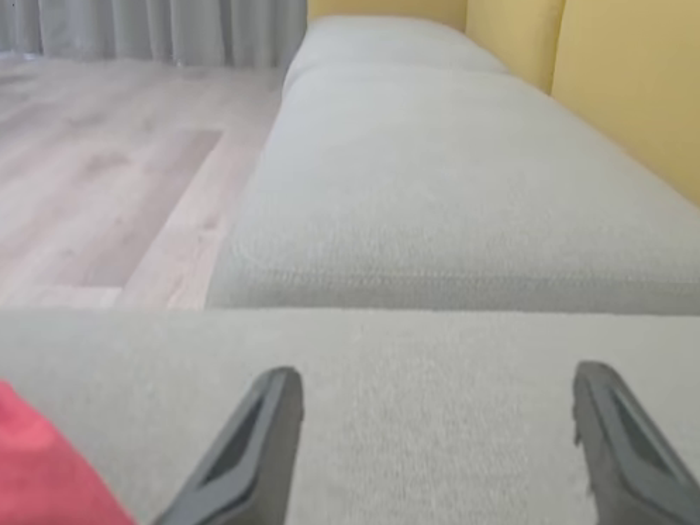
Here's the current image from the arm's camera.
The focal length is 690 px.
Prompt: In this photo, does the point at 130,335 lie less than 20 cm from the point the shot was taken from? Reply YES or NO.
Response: NO

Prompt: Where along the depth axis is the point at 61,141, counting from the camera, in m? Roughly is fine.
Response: about 2.23 m

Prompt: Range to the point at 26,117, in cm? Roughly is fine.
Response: about 248 cm

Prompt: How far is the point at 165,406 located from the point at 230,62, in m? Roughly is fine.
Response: about 3.54 m

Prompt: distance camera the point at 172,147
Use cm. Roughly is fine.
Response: about 223 cm

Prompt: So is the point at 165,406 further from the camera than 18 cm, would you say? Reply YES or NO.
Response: YES

